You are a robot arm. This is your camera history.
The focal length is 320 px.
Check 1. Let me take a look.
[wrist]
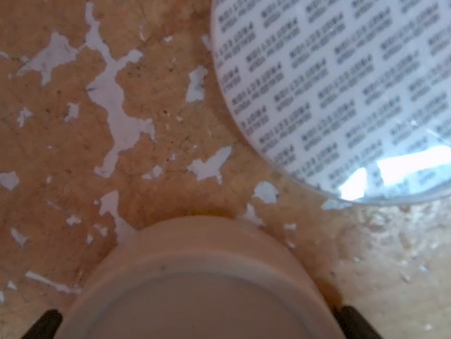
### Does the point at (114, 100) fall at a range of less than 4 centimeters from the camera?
no

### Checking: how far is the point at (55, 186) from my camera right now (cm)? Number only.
10.0

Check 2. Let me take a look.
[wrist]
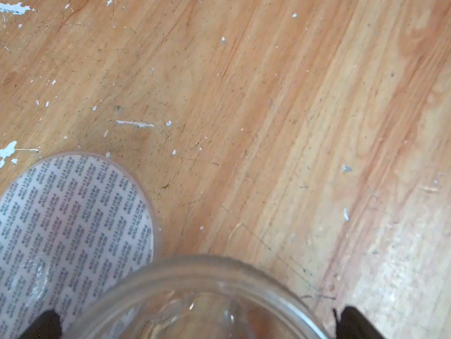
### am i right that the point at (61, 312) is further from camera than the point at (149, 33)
no

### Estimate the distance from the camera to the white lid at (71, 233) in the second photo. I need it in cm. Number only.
14.6

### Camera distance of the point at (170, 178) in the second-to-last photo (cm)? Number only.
9.8

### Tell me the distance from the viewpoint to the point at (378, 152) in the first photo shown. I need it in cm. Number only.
8.8

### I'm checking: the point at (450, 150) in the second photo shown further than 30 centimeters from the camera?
no

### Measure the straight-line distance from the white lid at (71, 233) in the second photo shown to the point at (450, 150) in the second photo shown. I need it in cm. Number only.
17.5

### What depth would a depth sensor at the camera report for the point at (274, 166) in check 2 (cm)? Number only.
15.6

